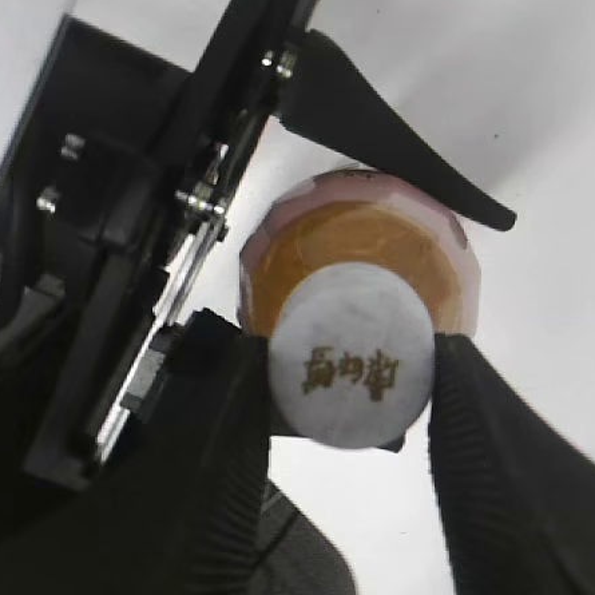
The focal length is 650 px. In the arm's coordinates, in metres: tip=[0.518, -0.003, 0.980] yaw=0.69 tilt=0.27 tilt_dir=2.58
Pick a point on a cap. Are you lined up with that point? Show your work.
Cap: at (352, 372)
Where the gripper would land: (352, 387)
Error right in the image ≈ 0.001 m
Error up in the image ≈ 0.007 m
Image right, in the arm's axes = (cos(yaw), sin(yaw)) = (cos(0.69), sin(0.69)) = (0.771, 0.637)
Image up, in the arm's axes = (-sin(yaw), cos(yaw)) = (-0.637, 0.771)
Move = error right × image right + error up × image up = 0.001 × (0.771, 0.637) + 0.007 × (-0.637, 0.771) = (-0.004, 0.006) m
New position = tip + move = (0.518, -0.003) + (-0.004, 0.006) = (0.514, 0.003) m
Length of the move = √((-0.004)² + 0.006²) = 0.007 m
Lined up (within 0.02 m)? 0.007 < 0.02, so yes
